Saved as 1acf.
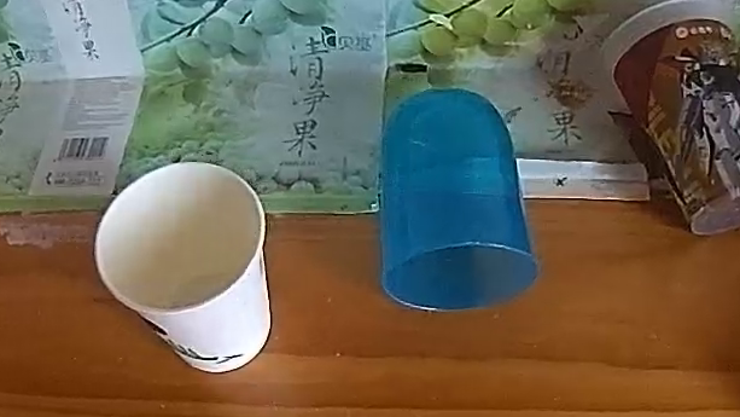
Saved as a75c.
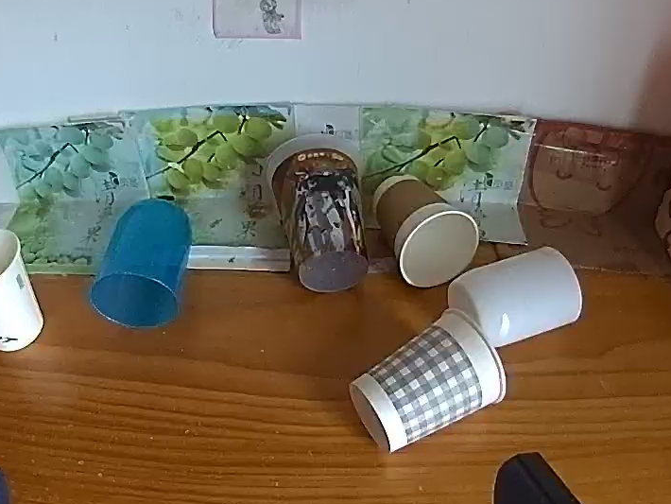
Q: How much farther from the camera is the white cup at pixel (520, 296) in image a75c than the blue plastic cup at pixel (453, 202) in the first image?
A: 2.2 inches
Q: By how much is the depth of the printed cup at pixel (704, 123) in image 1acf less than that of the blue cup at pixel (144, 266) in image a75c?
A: 2.8 inches
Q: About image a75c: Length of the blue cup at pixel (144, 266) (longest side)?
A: about 4.5 inches
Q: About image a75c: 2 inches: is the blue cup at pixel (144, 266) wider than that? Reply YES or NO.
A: YES
